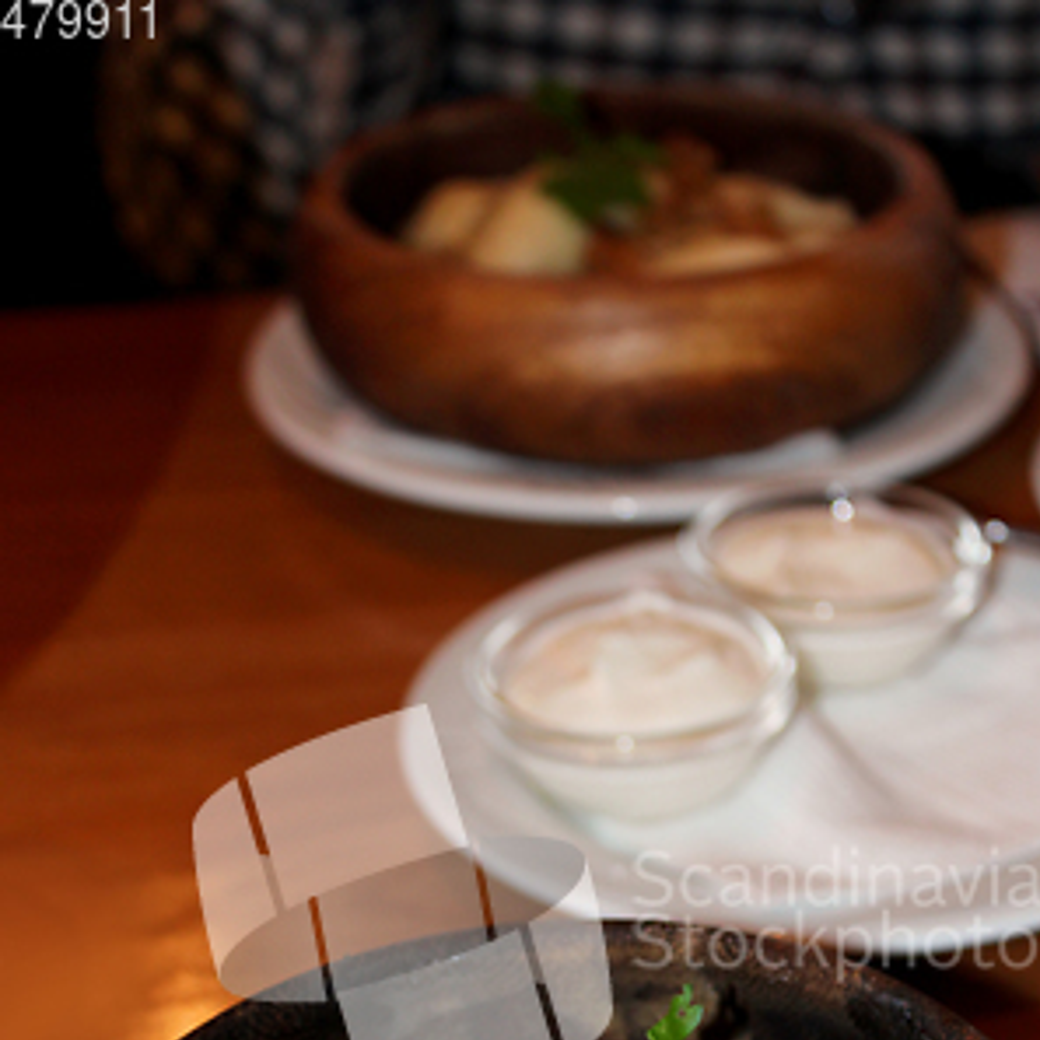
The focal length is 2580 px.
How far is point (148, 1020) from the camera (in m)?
0.513
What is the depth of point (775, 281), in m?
0.654
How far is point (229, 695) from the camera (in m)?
0.621
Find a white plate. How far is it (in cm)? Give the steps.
Location: (618, 495)
Edge pixels: (281, 439), (1010, 411)
Span in pixels = √((1010 − 281)² + (439 − 411)²) = 730 px
Physical span ≈ 20.1 cm
Distance = focal length × physical span ÷ span in pixels = 2580 × 20.1 ÷ 730 = 71.0 cm
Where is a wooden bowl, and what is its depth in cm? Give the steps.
Location: (632, 327)
Edge pixels: (302, 299), (961, 285)
Span in pixels = √((961 − 302)² + (299 − 285)²) = 659 px
Physical span ≈ 17.1 cm
Distance = focal length × physical span ÷ span in pixels = 2580 × 17.1 ÷ 659 = 66.9 cm
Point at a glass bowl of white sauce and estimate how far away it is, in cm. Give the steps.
Location: (635, 695)
Edge pixels: (477, 695), (796, 695)
Span in pixels = 796 − 477 = 319 px
Physical span ≈ 6.9 cm
Distance = focal length × physical span ÷ span in pixels = 2580 × 6.9 ÷ 319 = 55.8 cm
